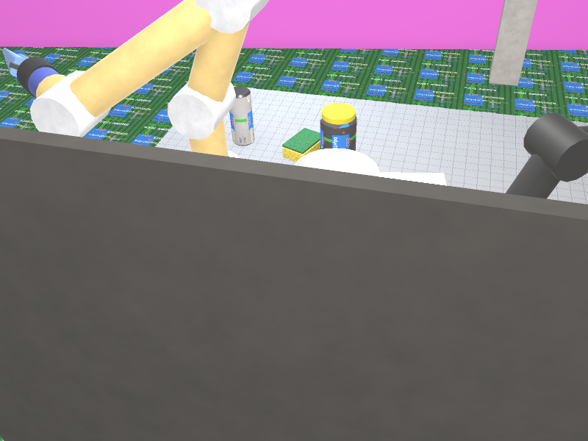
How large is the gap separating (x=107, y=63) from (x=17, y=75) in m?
0.25

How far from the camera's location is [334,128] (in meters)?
1.25

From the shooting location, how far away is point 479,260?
49.0cm

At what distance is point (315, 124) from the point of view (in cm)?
146.1

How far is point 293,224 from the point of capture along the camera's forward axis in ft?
1.71

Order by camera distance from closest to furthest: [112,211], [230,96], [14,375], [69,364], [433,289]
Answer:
1. [433,289]
2. [112,211]
3. [69,364]
4. [14,375]
5. [230,96]

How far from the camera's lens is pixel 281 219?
1.713 ft

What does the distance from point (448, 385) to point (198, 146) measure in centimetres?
77.1

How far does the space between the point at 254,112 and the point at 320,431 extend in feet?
3.17

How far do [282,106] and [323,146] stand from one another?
0.964ft

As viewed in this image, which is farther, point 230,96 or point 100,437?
point 230,96

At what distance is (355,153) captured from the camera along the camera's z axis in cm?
118.7

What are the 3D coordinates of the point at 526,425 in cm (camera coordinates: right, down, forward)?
(24.4, 21.5, 61.1)

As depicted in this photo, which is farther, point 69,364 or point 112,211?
point 69,364

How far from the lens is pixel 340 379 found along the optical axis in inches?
25.60

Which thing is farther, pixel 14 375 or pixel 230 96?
pixel 230 96

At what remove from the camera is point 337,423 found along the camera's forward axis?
2.326ft

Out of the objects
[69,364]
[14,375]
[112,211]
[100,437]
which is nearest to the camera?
[112,211]

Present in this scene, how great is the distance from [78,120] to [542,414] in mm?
873

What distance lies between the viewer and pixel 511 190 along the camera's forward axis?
2.350ft

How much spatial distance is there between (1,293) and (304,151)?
73.8 cm

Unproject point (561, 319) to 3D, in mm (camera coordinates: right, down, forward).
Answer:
(232, 86, 506)

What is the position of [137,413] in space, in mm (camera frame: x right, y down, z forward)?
(-224, 277, 836)
